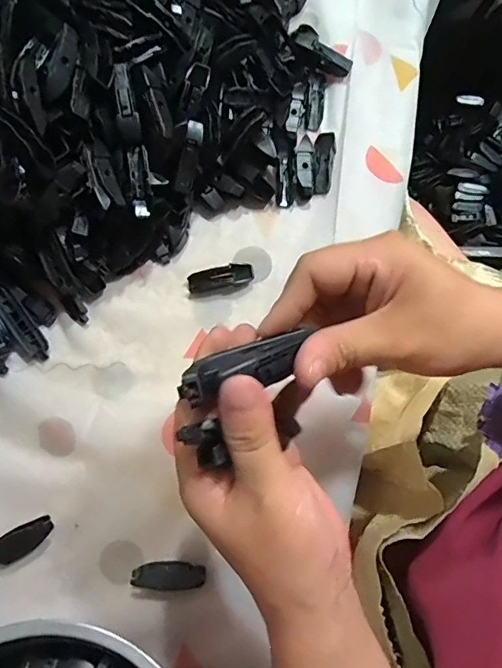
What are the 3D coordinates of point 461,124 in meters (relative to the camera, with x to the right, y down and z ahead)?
(0.363, -0.361, 0.801)

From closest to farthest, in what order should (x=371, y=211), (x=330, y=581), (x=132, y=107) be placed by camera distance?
(x=330, y=581)
(x=132, y=107)
(x=371, y=211)

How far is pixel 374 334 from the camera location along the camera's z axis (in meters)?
0.204

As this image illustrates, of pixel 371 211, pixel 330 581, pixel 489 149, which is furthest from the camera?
pixel 489 149

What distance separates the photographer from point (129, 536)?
340 mm

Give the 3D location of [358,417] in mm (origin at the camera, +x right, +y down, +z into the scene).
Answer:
(83, 65, 359)

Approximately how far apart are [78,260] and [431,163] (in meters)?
0.683

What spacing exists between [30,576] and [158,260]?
257 millimetres

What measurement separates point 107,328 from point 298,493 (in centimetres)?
24.0

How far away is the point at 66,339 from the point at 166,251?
0.108m

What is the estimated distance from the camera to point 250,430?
0.600 feet

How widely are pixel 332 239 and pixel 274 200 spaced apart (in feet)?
0.199

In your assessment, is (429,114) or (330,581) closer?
(330,581)

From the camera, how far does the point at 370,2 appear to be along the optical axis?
43.2cm

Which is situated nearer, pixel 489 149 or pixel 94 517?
pixel 94 517

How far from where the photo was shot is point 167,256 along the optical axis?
0.385 m

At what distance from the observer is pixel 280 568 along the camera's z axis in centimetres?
18.8

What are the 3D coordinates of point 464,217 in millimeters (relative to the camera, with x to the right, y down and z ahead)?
(360, -198, 786)

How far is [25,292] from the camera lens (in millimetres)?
372

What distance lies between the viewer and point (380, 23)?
42.6 centimetres

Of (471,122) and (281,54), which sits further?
(471,122)

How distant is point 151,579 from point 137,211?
0.265 meters

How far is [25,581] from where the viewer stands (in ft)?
1.105
